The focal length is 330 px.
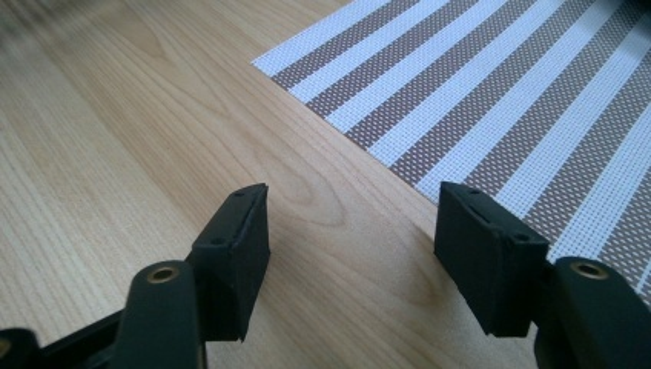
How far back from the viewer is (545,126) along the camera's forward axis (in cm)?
13.3

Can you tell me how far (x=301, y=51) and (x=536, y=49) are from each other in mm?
111

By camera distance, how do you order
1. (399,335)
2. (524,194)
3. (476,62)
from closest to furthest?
(399,335)
(524,194)
(476,62)

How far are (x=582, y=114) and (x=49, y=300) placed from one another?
0.663 ft

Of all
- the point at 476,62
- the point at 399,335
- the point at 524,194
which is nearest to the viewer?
the point at 399,335

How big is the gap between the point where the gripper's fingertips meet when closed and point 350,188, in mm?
8

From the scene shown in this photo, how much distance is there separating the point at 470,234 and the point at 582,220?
0.07m

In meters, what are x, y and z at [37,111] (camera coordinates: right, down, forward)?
(-0.120, -0.030, 0.138)

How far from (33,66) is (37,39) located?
0.82 inches

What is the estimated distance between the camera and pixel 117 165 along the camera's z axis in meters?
0.12

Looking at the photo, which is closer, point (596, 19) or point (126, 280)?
point (126, 280)

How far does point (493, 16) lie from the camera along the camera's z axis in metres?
0.17

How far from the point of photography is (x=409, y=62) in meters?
0.15

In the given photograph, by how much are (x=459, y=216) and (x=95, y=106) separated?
0.15 meters

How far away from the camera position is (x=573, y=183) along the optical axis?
11.9 centimetres

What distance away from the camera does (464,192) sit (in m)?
0.09

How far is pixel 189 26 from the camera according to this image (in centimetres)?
16.8

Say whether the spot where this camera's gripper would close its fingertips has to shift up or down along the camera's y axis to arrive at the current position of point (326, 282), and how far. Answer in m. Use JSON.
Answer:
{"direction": "down", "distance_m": 0.023}

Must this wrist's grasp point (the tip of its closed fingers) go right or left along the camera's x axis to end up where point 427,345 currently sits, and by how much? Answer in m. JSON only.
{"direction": "right", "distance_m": 0.020}

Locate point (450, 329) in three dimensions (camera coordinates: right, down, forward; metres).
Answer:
(0.036, 0.041, 0.094)

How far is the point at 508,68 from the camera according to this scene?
0.494ft

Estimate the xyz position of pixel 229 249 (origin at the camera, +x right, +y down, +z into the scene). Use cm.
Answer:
(-1.8, 1.2, 6.3)

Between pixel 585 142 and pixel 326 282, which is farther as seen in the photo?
pixel 585 142

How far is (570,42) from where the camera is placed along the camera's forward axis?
160 mm

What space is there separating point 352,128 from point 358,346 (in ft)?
0.26

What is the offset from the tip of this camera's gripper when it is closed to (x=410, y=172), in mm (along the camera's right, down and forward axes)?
(22, -11, 9)

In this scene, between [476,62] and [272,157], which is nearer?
[272,157]
